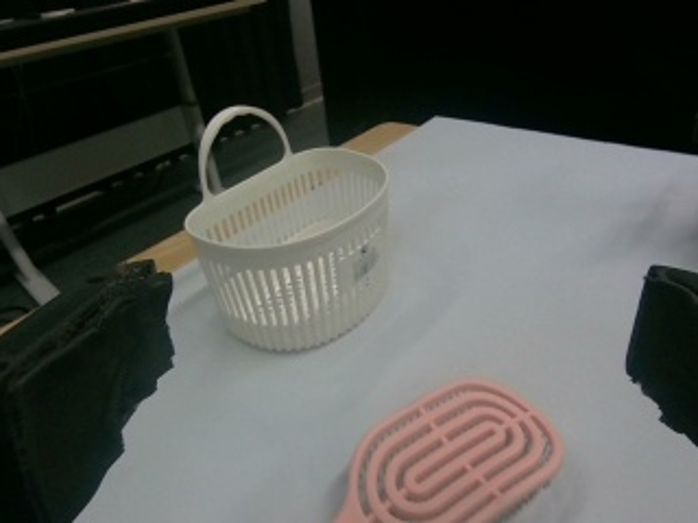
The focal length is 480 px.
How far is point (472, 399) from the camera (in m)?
0.267
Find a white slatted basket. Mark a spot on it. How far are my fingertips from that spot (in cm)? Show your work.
Where the fingertips would meet: at (391, 293), depth: about 11.4 cm
White slatted basket: at (291, 256), depth: about 29.9 cm
Forward = object depth - fingertip depth = 29.9 - 11.4 = 18.5 cm
Right of the fingertips: about -4.7 cm
Down from the fingertips: about -1.1 cm
Straight-line distance = sqrt(forward^2 + right^2 + down^2) = sqrt(18.5^2 + (-4.7)^2 + (-1.1)^2) = 19.1 cm
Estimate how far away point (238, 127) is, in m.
2.382
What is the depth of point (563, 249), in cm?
43.0
